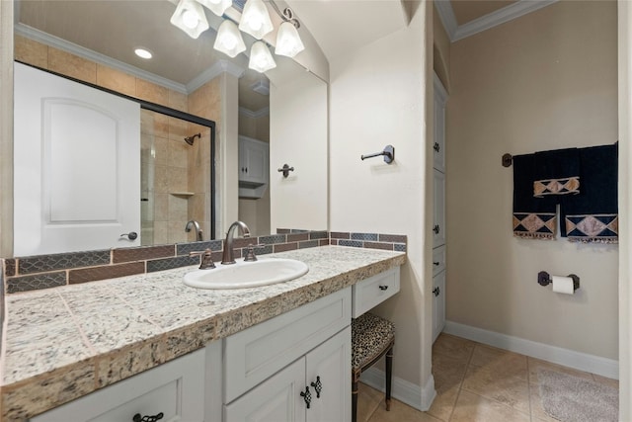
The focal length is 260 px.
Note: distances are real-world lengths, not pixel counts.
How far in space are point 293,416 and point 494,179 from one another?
2122mm

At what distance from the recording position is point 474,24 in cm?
210

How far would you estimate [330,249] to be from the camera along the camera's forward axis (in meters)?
1.54

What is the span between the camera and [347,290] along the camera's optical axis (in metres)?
0.99

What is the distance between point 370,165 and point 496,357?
1675mm

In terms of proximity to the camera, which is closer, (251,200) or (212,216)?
(212,216)

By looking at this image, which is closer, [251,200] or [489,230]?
[251,200]

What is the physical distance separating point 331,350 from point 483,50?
253 centimetres

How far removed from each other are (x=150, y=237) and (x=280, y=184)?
29.9 inches

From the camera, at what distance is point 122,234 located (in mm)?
911

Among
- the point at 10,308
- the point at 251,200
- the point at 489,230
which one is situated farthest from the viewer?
the point at 489,230

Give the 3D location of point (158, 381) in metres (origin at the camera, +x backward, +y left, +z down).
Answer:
(-0.48, 0.29, 0.32)

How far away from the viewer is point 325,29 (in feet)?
5.13

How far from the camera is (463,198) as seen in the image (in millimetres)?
2170

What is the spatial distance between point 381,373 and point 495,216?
1458 mm

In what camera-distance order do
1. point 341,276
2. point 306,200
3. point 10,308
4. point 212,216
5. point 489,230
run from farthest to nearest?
point 489,230 > point 306,200 > point 212,216 > point 341,276 > point 10,308

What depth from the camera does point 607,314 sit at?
5.36 feet

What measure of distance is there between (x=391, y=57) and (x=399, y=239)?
1.02 meters

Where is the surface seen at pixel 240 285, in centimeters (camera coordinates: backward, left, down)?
(-74, 22, 21)

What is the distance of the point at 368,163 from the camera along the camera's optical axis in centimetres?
153

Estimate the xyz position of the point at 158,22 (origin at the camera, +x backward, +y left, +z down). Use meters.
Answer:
(-1.03, 0.63, -0.76)

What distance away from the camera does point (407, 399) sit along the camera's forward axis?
142 cm

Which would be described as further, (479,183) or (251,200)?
(479,183)
